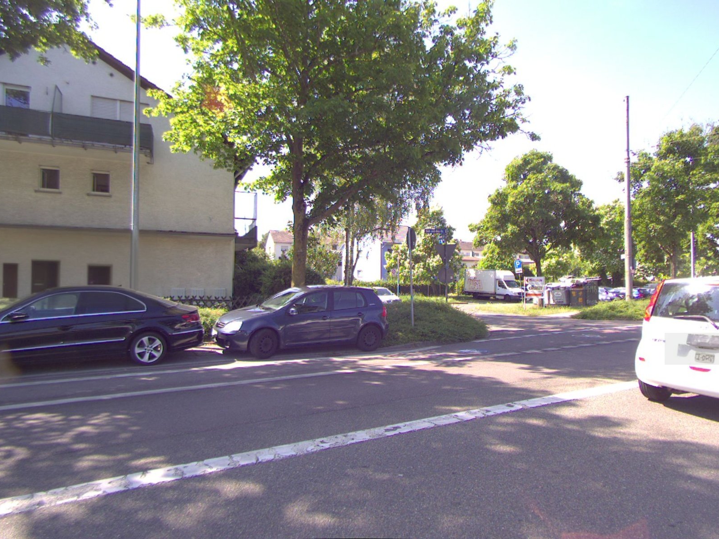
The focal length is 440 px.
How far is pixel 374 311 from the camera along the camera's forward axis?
35.3 ft

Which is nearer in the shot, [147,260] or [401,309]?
[401,309]

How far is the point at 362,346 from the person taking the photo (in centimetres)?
1052

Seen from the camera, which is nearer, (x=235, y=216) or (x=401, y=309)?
(x=401, y=309)

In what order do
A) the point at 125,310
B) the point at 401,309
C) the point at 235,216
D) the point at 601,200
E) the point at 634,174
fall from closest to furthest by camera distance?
the point at 125,310 < the point at 401,309 < the point at 235,216 < the point at 634,174 < the point at 601,200

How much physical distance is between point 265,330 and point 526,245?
2512 cm

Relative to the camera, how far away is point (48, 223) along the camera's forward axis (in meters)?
15.0

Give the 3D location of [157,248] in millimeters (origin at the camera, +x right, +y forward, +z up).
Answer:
(-7925, 17399, 786)

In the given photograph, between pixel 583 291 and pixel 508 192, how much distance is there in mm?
10069

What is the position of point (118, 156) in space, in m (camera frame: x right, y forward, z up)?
(-9.04, 16.67, 4.09)

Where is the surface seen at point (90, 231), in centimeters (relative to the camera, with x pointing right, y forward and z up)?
(-999, 1650, 134)

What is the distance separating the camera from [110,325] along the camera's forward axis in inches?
316

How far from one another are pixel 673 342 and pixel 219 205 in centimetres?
1657

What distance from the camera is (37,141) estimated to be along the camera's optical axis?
590 inches

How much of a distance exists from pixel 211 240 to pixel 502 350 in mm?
12826

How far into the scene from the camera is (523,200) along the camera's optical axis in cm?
2786

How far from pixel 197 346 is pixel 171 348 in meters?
1.42

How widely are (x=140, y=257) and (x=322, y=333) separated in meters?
10.6

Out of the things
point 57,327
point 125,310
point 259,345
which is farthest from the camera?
point 259,345

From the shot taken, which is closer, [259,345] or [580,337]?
[259,345]

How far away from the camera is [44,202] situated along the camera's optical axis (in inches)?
629

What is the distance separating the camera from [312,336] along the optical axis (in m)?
9.86

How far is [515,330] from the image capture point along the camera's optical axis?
46.5 ft
